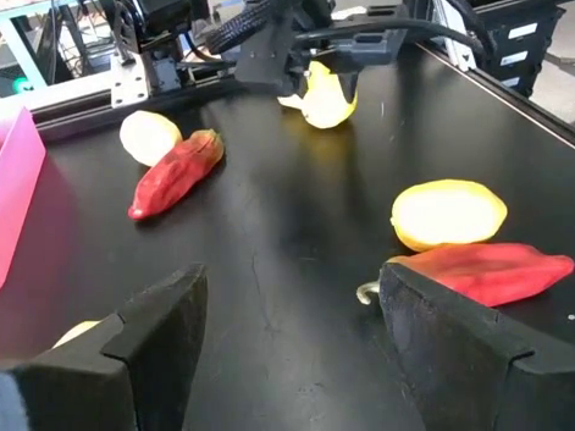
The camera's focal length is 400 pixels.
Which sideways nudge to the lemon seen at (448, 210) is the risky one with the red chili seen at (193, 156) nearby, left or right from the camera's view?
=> left
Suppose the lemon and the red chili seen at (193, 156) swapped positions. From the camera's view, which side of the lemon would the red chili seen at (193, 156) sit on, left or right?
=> right
